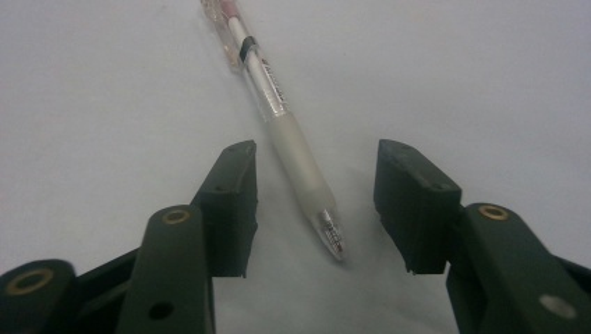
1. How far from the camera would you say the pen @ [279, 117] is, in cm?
11.9
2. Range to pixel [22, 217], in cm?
10.4
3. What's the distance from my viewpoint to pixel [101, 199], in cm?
10.8
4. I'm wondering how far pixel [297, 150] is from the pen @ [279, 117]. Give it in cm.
1.6
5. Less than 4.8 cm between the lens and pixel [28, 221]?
nope
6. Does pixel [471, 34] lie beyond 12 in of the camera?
nope
